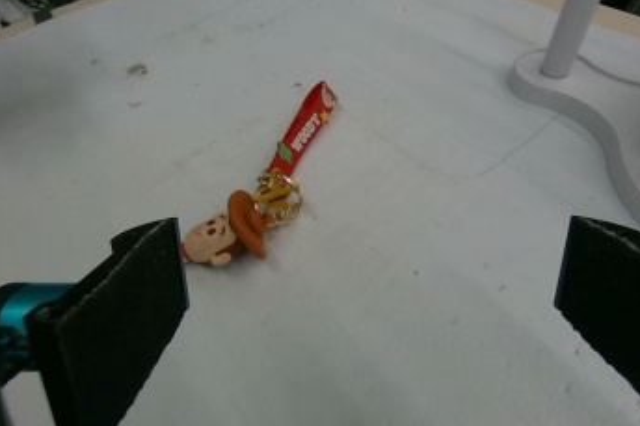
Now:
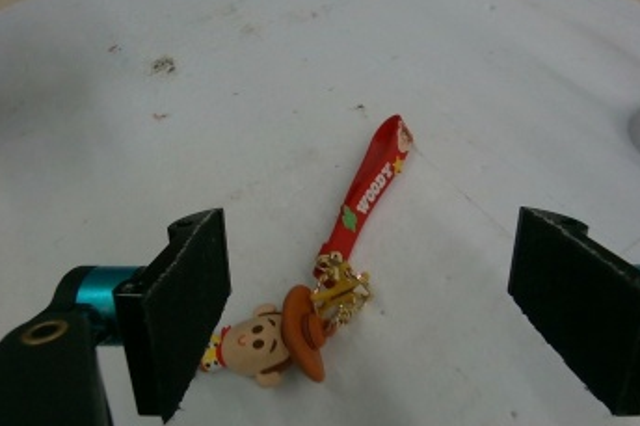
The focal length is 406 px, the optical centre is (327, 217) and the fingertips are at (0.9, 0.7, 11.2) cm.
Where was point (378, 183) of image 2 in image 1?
[308, 128]
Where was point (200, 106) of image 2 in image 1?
[167, 95]
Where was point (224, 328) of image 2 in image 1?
[186, 234]
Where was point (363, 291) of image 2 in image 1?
[296, 198]
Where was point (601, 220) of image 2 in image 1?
[484, 142]
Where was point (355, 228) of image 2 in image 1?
[290, 160]
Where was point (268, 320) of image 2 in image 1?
[219, 216]
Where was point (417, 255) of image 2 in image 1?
[342, 178]
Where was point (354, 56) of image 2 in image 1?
[293, 51]
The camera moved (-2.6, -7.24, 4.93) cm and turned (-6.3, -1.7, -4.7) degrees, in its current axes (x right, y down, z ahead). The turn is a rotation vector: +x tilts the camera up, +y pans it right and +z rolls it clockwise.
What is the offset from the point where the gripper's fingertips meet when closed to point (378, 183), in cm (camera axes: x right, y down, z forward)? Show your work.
Same point in image 1: (308, 128)
Lens distortion: small
Without the rotation = (308, 128) rotated by (6.3, 1.7, 4.7) degrees = (329, 79)
Parallax in y = 79 - 183 = -104 px
Pixels from centre = 79 - 217 = -138 px
Depth = (focal length × move down - pixels from centre × move ahead) / parallax = (406 × (-7.24) - (-138) × 4.93) / (-104) = (-2939.44 - (-680.34)) / (-104) = -2259.1 / (-104) = 21.7 cm
Right of the camera = (x - centre x) × depth / focal length = (378 - 327) × 21.7 / 406 = 2.7 cm
Down from the camera = (y - centre y) × depth / focal length = (183 - 217) × 21.7 / 406 = -1.8 cm
Offset = (right, down, depth) - fingertips = (2.7, -1.8, 21.7) - (0.9, 0.7, 11.2) = (1.8, -2.5, 10.5) cm
Is that point where the fingertips would close? no
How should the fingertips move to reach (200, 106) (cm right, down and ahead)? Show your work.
Same point in image 1: (167, 95)
Lens distortion: small
Without the rotation = (167, 95) rotated by (6.3, 1.7, 4.7) degrees = (187, 33)
Parallax in y = 33 - 106 = -73 px
Pixels from centre = 33 - 217 = -184 px
Depth = (focal length × move down - pixels from centre × move ahead) / parallax = (406 × (-7.24) - (-184) × 4.93) / (-73) = (-2939.44 - (-907.12)) / (-73) = -2032.32 / (-73) = 27.8 cm
Right of the camera = (x - centre x) × depth / focal length = (200 - 327) × 27.8 / 406 = -8.7 cm
Down from the camera = (y - centre y) × depth / focal length = (106 - 217) × 27.8 / 406 = -7.6 cm
Offset = (right, down, depth) - fingertips = (-8.7, -7.6, 27.8) - (0.9, 0.7, 11.2) = (-9.6, -8.3, 16.6) cm
Is that point where the fingertips would close? no
